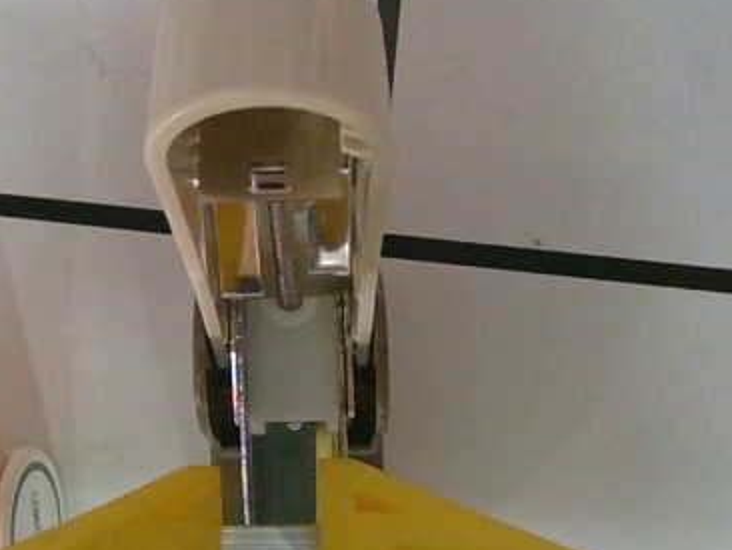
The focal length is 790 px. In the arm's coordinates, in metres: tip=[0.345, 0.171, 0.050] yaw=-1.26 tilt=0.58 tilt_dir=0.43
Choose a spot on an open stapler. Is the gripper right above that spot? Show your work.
Open stapler: pixel (271, 131)
Where the gripper would land: (276, 479)
Error right in the picture ≈ 0.002 m
Error up in the picture ≈ 0.039 m
Picture right, in the arm's axes = (cos(yaw), sin(yaw)) = (cos(-1.26), sin(-1.26)) = (0.306, -0.952)
Picture up, in the arm's axes = (-sin(yaw), cos(yaw)) = (0.952, 0.306)
Move = error right * picture right + error up * picture up = 0.002 * (0.306, -0.952) + 0.039 * (0.952, 0.306) = (0.038, 0.010) m
Goal = tip + move = (0.345, 0.171) + (0.038, 0.010) = (0.383, 0.181) m
Length of the move = sqrt(0.038^2 + 0.010^2) = 0.039 m
Lined up (within 0.02 m)? 0.039 >= 0.02, so no
